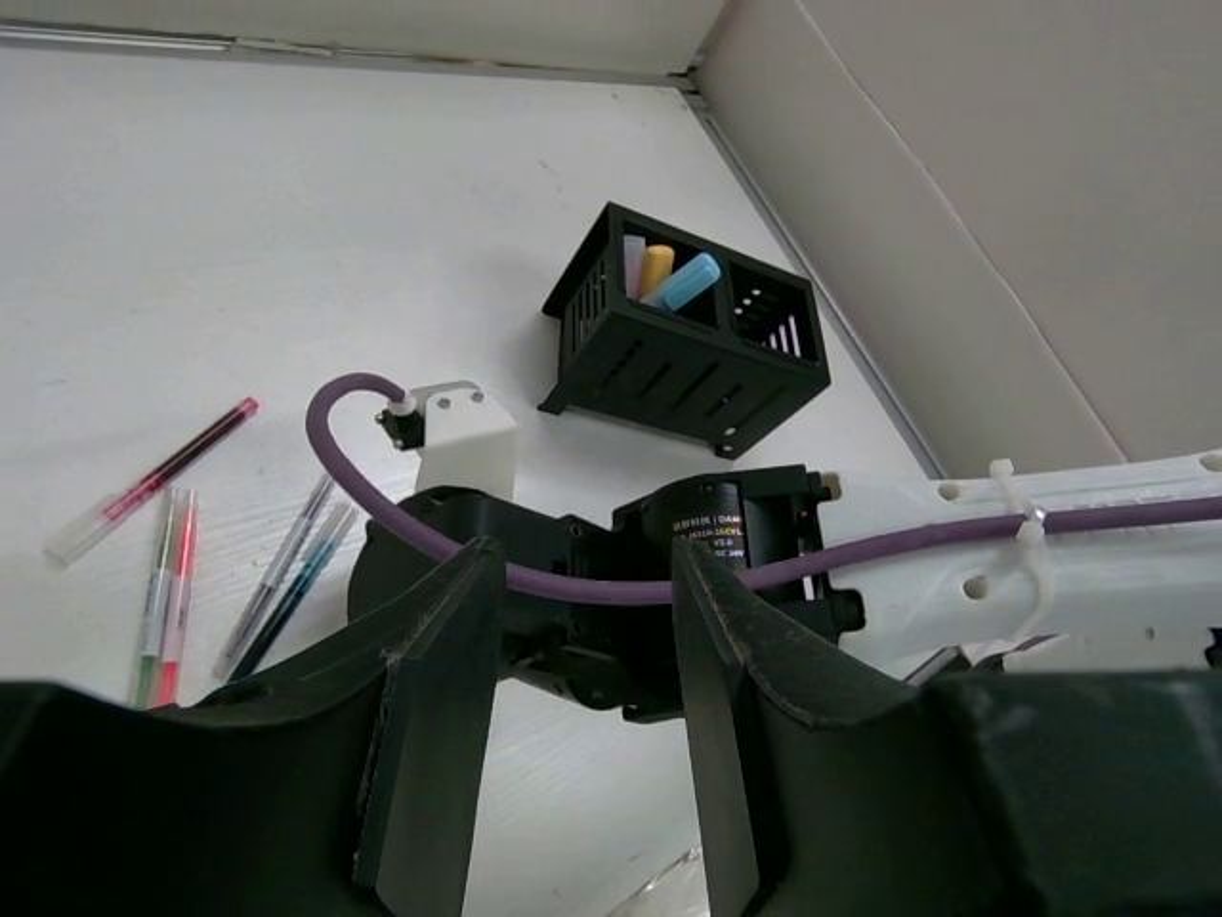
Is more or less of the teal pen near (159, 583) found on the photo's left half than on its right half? more
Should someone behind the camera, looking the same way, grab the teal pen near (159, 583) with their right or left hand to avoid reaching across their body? left
